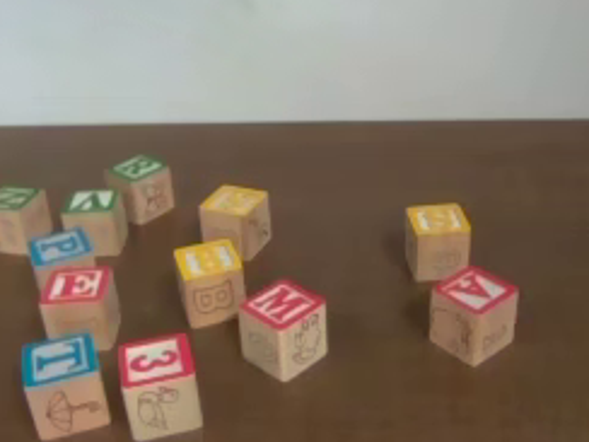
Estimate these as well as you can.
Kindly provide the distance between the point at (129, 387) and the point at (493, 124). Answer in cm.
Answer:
It comes to 39.0 centimetres.
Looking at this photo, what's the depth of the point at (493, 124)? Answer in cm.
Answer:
60.9 centimetres from the camera.
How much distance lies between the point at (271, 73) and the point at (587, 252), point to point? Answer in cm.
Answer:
28.5 centimetres or so.
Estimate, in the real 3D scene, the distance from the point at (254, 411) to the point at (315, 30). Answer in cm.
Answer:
My estimate is 33.6 centimetres.
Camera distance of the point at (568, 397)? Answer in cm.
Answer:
Close to 34.4 centimetres.
